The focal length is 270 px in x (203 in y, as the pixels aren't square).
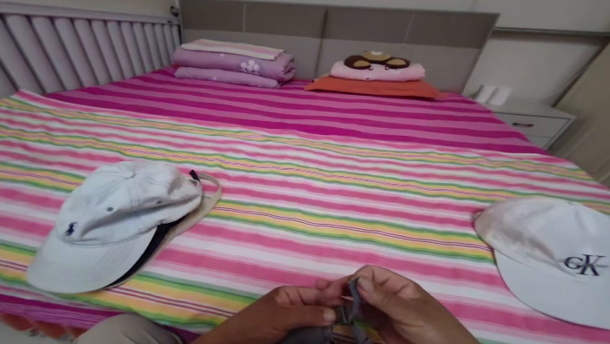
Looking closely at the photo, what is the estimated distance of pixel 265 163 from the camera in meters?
0.71

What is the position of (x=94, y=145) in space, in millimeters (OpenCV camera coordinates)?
(-578, -97, 716)

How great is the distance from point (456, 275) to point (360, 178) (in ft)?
1.06

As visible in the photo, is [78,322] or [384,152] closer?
[78,322]

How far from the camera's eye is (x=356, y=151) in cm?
84.8

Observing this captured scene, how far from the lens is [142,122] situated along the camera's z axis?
3.077 feet

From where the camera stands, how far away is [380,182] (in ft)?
2.21

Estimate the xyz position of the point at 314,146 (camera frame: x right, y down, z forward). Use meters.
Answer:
(0.029, -0.101, 0.849)

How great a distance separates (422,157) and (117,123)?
1.01m

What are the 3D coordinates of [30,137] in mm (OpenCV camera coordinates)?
(-777, -130, 727)

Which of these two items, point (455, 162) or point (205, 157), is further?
point (455, 162)

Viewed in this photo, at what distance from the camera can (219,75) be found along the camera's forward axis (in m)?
1.64

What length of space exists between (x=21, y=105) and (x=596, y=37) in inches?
116.38

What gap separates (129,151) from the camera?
27.71 inches

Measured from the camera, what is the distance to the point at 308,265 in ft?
1.37

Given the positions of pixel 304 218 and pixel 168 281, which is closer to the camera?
pixel 168 281

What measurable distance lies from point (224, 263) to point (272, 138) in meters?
0.59

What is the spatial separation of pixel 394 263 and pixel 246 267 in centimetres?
23.8

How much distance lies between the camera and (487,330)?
1.230 ft

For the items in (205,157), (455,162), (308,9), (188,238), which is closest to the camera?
(188,238)

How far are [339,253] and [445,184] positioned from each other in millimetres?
399

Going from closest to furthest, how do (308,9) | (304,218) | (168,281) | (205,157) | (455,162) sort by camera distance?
(168,281)
(304,218)
(205,157)
(455,162)
(308,9)

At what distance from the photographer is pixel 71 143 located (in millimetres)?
712
